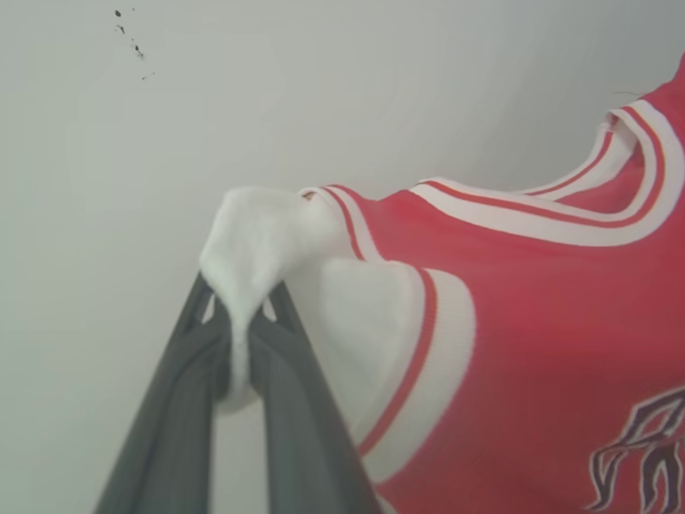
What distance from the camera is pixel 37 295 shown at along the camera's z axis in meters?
0.343

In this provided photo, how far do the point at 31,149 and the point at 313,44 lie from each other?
25.8 centimetres

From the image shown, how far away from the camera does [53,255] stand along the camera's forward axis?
0.340m

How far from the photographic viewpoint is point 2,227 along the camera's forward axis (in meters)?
0.315

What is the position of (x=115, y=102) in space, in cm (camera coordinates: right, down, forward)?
(-18.4, -12.7, 32.9)

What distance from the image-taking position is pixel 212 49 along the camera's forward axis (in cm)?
35.0

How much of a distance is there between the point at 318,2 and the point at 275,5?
4.1cm

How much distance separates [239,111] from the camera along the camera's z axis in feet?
1.234

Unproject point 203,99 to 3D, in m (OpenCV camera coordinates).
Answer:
(-0.118, -0.136, 0.359)

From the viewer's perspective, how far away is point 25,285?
1.103ft

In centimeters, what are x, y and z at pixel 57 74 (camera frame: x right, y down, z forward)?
(-22.2, -14.4, 30.4)

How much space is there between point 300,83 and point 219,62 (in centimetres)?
7.7

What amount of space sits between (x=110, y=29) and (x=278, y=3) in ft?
0.469

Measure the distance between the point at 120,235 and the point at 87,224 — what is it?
29 mm

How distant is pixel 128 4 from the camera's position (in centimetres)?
31.1

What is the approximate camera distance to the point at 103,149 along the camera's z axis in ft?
1.102

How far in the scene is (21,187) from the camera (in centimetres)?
31.5

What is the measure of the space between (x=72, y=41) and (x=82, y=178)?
109 millimetres
